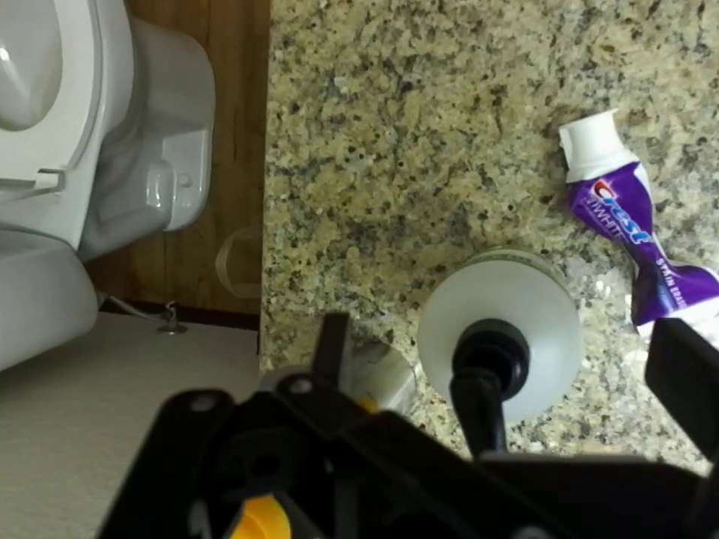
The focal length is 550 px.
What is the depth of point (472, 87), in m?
0.324
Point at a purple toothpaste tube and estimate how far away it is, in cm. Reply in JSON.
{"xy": [623, 209], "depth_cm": 28.6}
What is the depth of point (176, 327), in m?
1.179
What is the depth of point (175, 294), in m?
1.363
